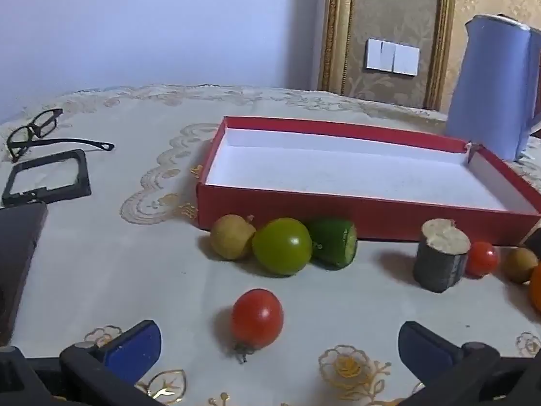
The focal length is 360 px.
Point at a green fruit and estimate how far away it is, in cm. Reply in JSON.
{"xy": [281, 245], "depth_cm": 20.7}
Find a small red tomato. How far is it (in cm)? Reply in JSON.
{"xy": [483, 255], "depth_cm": 22.2}
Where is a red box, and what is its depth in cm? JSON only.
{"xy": [386, 179], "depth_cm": 35.6}
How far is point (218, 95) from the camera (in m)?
0.66
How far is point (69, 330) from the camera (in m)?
0.16
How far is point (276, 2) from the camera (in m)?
0.89
